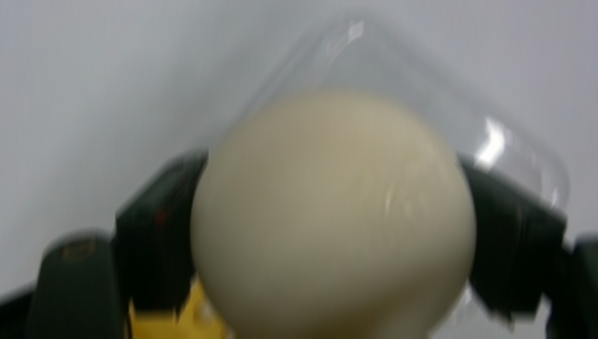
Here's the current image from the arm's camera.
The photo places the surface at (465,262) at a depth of 2.9 inches.
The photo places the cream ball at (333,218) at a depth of 2.7 inches.
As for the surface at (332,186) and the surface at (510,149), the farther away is the surface at (510,149).
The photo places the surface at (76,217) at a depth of 6.8 inches.
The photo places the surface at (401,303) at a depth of 2.8 inches.
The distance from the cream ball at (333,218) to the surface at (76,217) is 6.4 inches.
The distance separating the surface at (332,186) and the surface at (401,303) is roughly 1.1 inches.
